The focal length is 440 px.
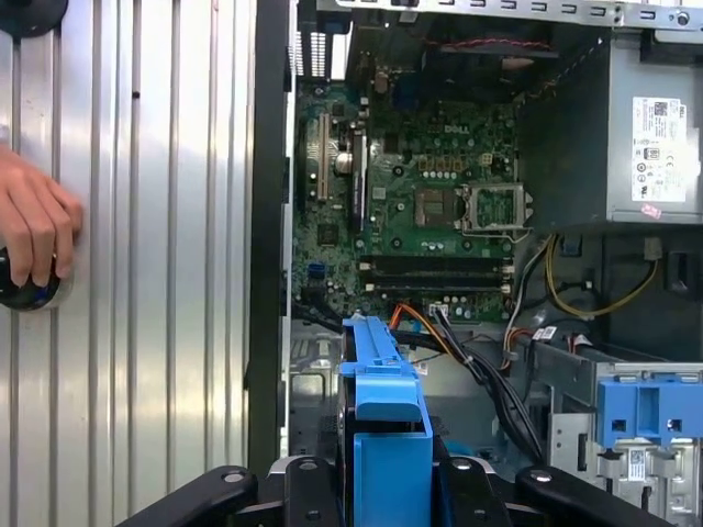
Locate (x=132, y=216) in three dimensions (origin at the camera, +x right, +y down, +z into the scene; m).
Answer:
(-0.232, -0.057, 0.463)

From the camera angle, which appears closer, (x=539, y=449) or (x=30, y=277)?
(x=539, y=449)

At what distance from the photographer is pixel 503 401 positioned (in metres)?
0.378

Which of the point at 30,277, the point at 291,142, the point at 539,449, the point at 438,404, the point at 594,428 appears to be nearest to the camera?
the point at 291,142

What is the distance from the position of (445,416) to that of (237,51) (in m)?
0.462

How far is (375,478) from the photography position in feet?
0.375

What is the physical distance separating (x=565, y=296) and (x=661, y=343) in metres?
0.107

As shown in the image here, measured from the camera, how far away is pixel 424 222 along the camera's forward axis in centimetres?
45.7

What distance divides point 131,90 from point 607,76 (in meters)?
0.454

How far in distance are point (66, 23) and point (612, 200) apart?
22.07 inches

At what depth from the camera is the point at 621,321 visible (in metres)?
0.441

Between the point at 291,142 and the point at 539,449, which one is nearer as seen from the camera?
the point at 291,142

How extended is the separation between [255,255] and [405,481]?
0.203m

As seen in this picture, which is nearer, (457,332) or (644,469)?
(644,469)

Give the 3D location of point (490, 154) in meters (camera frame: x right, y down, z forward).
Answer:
(0.150, -0.123, 0.462)

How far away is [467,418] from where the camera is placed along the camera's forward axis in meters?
0.485

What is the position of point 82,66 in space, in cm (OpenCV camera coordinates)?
(-28.6, -21.8, 46.1)

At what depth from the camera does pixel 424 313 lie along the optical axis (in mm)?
440

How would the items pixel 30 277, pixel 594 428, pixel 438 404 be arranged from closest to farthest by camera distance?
pixel 594 428
pixel 30 277
pixel 438 404

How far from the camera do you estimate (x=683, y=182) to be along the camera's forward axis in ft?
1.068

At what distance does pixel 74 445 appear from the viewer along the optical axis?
0.456 m

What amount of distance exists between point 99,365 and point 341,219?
29.9 centimetres

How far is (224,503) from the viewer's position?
9.8 cm
